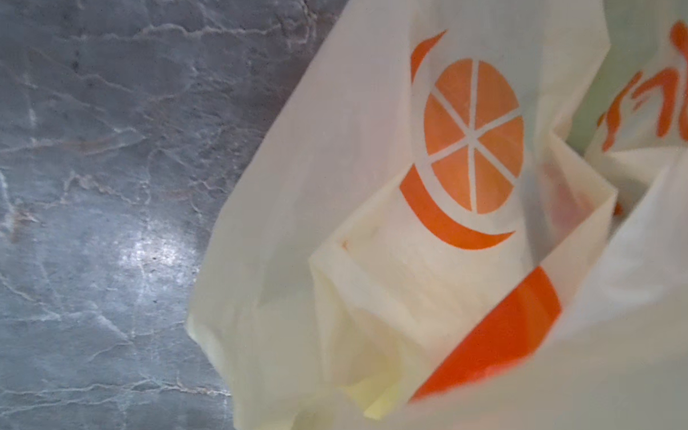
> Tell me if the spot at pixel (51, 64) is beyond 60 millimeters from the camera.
yep
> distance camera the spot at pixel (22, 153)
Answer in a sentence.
Relative to the camera, the spot at pixel (22, 153) sits at a depth of 110 millimeters.
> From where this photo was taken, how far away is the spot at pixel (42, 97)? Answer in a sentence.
The spot at pixel (42, 97) is at a depth of 106 millimeters.
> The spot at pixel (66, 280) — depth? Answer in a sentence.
By my estimate, the spot at pixel (66, 280) is 122 millimeters from the camera.
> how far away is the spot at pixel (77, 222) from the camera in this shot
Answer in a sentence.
The distance between the lens and the spot at pixel (77, 222) is 117 millimeters.
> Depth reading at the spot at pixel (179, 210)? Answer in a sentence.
The spot at pixel (179, 210) has a depth from the camera of 120 millimeters.
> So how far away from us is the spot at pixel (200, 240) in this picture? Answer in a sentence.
By my estimate, the spot at pixel (200, 240) is 124 millimeters from the camera.
